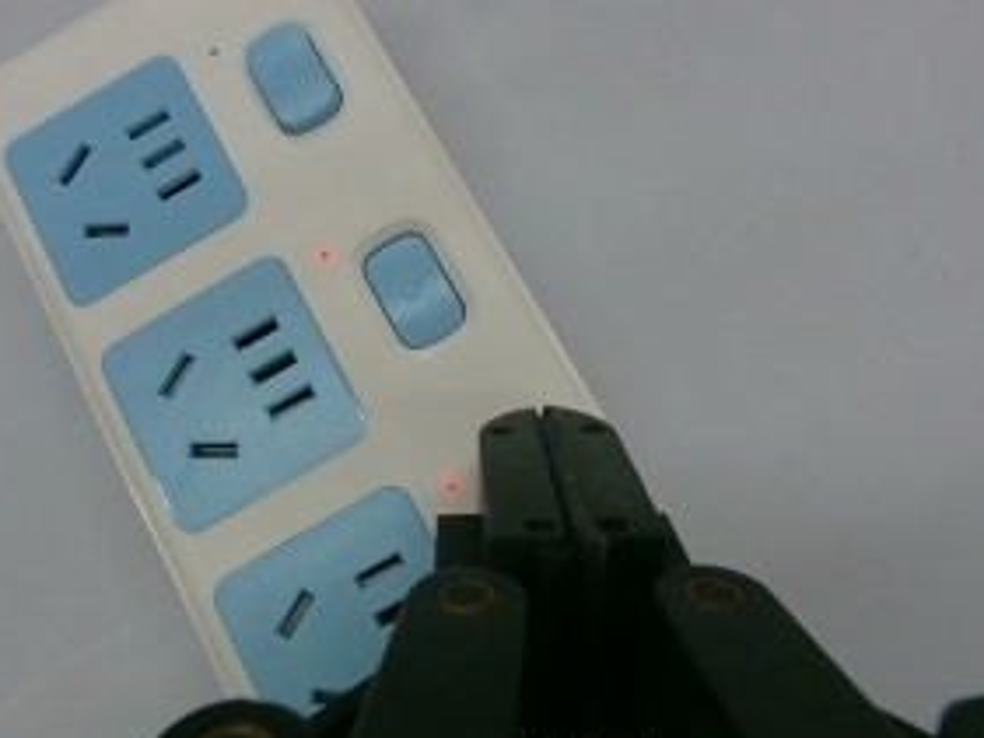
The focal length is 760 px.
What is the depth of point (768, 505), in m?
0.138
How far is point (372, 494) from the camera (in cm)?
11.6
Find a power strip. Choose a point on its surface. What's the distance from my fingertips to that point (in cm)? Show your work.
Where the fingertips would meet: at (544, 470), depth ≈ 11.4 cm
Power strip: at (295, 320), depth ≈ 12.1 cm
Ahead = object depth − fingertip depth = 12.1 − 11.4 = 0.7 cm
Right of the fingertips ≈ -3.9 cm
Down from the fingertips ≈ -2.3 cm
Distance = √(ahead² + right² + down²) = √(0.7² + (-3.9)² + (-2.3)²) = 4.6 cm
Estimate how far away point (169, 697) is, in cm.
14.4
